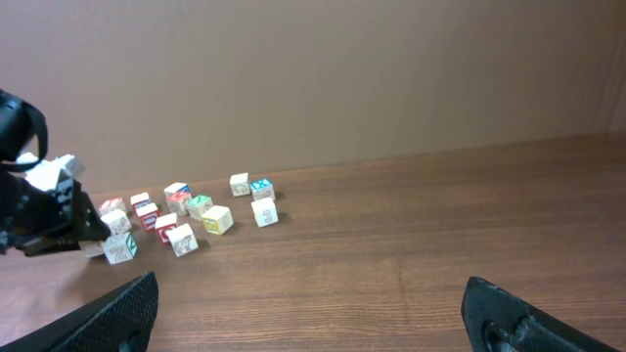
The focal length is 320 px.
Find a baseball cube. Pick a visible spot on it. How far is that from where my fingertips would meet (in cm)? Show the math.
Where the fingertips would meet: pixel (309, 291), depth ≈ 9.5 cm
Baseball cube: pixel (218, 216), depth ≈ 46.2 cm
Ahead = object depth - fingertip depth = 46.2 - 9.5 = 36.7 cm
Right of the fingertips ≈ -13.3 cm
Down from the fingertips ≈ 2.5 cm
Total distance = sqrt(ahead^2 + right^2 + down^2) = sqrt(36.7^2 + (-13.3)^2 + 2.5^2) = 39.1 cm
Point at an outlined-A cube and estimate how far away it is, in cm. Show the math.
Pixel: (166, 224)
Opposite edges: (166, 215), (166, 242)
Size in pixels = 242 - 215 = 27 px
True size ≈ 3.9 cm
Distance from the camera = focal length * true size / size in pixels = 320 * 3.9 / 27 = 46.2 cm
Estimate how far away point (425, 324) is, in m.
0.29
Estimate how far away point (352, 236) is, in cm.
42.2
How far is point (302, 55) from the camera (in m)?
0.56
